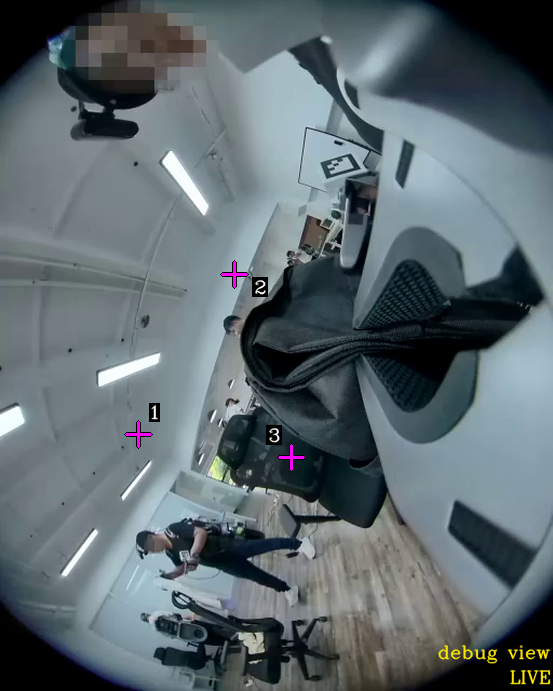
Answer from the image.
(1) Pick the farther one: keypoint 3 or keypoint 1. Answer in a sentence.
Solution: That would be keypoint 1.
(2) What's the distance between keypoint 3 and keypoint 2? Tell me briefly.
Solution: ~3.56 meters
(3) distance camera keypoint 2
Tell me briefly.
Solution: Estimated at 3.47 meters.
